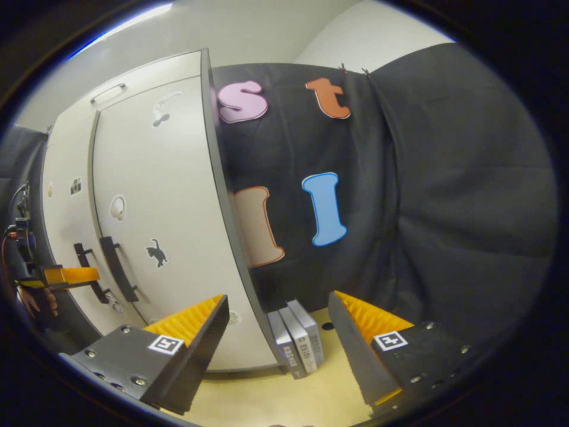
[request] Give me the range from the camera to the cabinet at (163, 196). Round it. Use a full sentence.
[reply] Judging by eye, the cabinet at (163, 196) is 0.27m from the camera.
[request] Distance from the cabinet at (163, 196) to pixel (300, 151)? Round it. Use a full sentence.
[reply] A straight line from pixel (300, 151) to the cabinet at (163, 196) would be 0.49m long.
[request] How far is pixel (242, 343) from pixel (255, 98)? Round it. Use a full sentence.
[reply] From pixel (242, 343) to pixel (255, 98) it is 0.85m.
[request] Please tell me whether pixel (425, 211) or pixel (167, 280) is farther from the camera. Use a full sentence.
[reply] Between pixel (167, 280) and pixel (425, 211), the one that lies farther from the camera is pixel (425, 211).
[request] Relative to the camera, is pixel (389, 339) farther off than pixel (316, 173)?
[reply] no
